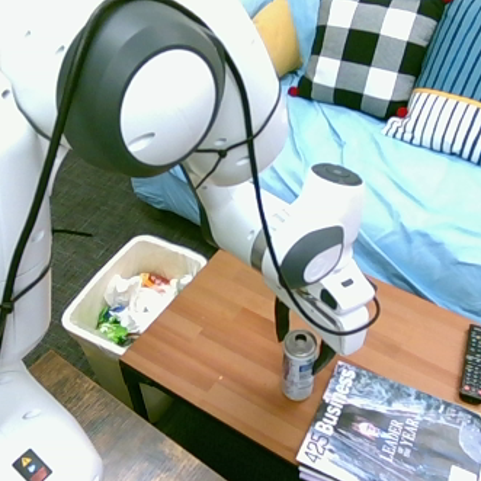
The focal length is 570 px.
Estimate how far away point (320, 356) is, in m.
0.883
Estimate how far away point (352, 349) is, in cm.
81.2
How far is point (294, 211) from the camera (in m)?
0.699
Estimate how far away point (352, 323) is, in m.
0.785
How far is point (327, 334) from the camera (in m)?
0.837
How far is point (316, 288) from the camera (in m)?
0.793
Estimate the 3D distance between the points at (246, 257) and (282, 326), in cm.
25.8
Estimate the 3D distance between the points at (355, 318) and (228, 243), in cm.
20.8
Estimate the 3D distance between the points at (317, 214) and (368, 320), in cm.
19.6
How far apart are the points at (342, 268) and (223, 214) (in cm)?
18.6
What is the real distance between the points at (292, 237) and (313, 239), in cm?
2.5
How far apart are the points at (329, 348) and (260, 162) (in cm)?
42.5
